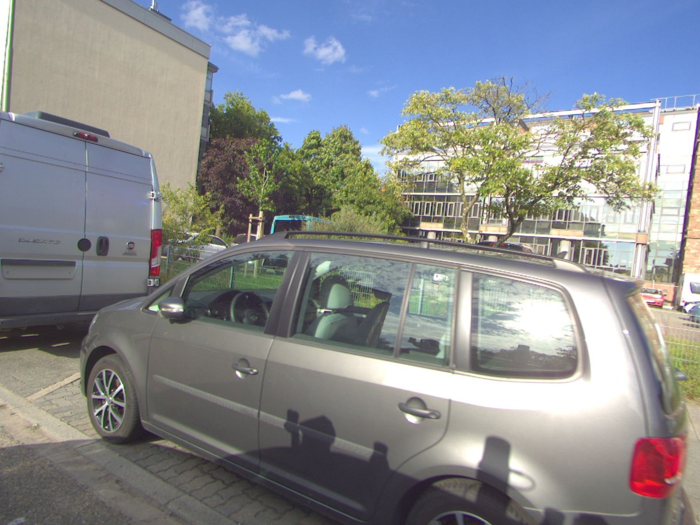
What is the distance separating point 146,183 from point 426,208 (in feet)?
148

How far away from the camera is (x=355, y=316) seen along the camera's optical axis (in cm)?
265

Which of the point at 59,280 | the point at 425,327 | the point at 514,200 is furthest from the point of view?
the point at 514,200

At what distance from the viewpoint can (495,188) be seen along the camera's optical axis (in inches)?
271

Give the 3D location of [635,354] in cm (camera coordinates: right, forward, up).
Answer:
(107, 159, -33)

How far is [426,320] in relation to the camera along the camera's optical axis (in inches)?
136

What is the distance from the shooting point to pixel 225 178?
34.8m

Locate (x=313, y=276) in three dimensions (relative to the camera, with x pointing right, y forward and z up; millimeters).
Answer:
(-199, 2390, -77)

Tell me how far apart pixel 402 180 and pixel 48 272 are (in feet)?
21.5

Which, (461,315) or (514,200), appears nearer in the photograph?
(461,315)

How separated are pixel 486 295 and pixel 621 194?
21.7ft

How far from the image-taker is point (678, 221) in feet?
129

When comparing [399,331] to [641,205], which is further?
[641,205]

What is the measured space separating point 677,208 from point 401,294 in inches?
1853

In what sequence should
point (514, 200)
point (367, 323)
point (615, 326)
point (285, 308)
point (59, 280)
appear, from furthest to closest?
point (514, 200), point (59, 280), point (367, 323), point (285, 308), point (615, 326)

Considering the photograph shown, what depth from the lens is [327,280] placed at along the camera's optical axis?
266 cm

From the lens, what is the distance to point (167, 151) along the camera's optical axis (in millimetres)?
31968

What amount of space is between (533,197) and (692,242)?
119 feet

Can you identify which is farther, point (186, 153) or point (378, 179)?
point (186, 153)

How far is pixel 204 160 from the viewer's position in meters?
33.9

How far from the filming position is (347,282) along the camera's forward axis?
276 centimetres

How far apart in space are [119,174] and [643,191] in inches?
296

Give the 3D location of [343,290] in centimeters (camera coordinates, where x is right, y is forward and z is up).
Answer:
(-4, 264, -17)
